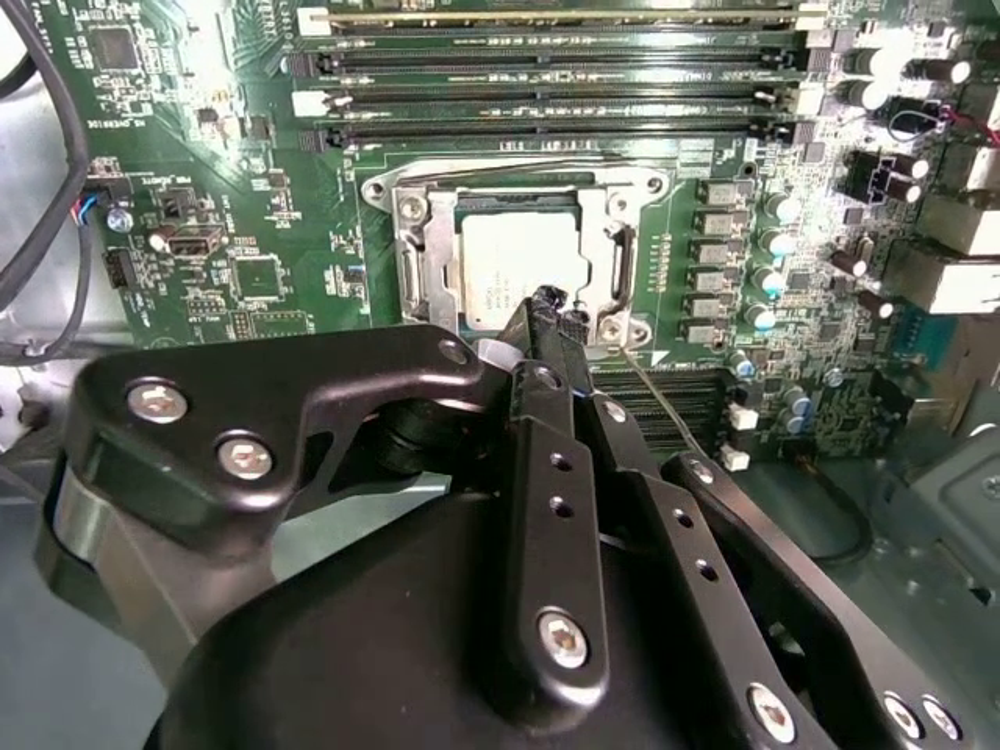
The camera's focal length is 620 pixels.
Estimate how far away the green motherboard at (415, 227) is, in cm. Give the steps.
Physical span ≈ 28.0 cm
Opposite edges: (105, 227), (913, 227)
Span in pixels = 913 − 105 = 808 px
Depth = focal length × physical span ÷ span in pixels = 620 × 28.0 ÷ 808 = 21.5 cm
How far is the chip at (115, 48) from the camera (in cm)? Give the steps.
Physical span ≈ 1.2 cm
Opposite edges: (92, 48), (135, 48)
Span in pixels = 135 − 92 = 43 px
Depth = focal length × physical span ÷ span in pixels = 620 × 1.2 ÷ 43 = 17.3 cm
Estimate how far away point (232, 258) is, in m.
0.215
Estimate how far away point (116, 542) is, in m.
0.068
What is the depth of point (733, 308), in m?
0.231
